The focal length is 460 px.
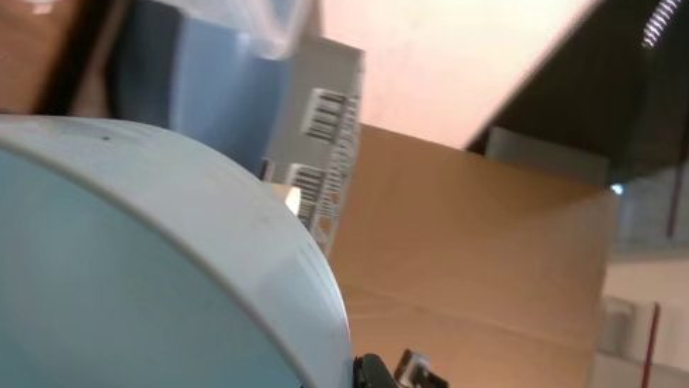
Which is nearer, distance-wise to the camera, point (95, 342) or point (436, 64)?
point (95, 342)

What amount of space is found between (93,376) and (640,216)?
349.5cm

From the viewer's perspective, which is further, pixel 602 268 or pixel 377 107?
pixel 602 268

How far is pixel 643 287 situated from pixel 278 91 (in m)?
3.403

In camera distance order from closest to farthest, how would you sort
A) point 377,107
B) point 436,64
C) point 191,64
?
1. point 191,64
2. point 436,64
3. point 377,107

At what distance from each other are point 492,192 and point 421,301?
0.346 m

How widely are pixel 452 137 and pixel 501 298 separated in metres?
0.439

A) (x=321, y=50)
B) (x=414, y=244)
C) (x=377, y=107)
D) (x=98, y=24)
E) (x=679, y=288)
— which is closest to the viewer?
(x=98, y=24)

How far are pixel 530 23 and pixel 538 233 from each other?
72.5cm

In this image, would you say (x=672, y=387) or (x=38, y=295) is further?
(x=672, y=387)

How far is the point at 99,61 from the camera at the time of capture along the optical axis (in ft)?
0.763

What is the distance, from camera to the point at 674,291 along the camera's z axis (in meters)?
2.838

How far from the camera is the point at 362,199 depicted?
46.81 inches

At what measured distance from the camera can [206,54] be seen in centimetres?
35.1

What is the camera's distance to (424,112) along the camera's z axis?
3.407 feet

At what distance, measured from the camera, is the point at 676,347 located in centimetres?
287.2

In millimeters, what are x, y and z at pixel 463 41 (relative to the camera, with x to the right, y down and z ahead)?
(186, -238, 726)

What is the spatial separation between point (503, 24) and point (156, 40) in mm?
568

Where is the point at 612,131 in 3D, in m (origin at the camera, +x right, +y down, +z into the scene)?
(0.724, -0.168, 1.243)

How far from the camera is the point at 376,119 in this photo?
45.94 inches

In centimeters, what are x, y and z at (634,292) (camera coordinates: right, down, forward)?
(197.6, 67.3, 307.7)

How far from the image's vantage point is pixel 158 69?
0.216m

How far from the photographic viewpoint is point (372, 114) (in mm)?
1139
